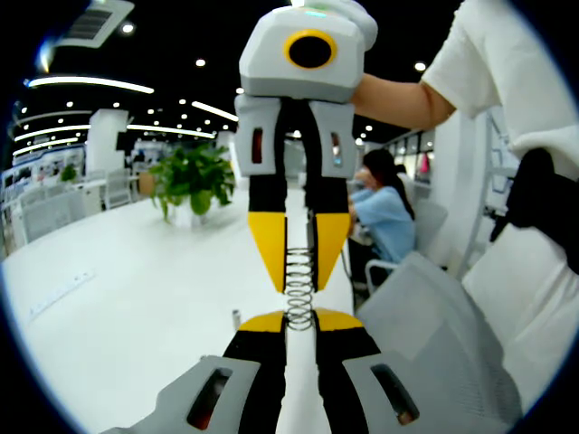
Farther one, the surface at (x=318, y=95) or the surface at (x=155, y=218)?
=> the surface at (x=155, y=218)
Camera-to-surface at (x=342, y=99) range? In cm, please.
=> 11.2 centimeters
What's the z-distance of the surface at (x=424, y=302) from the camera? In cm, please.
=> 20.5 centimeters
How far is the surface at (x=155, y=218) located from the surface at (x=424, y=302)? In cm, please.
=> 92.5 centimeters
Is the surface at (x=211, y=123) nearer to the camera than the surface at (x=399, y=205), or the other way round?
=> the surface at (x=399, y=205)
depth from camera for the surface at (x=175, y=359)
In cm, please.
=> 17.3 centimeters
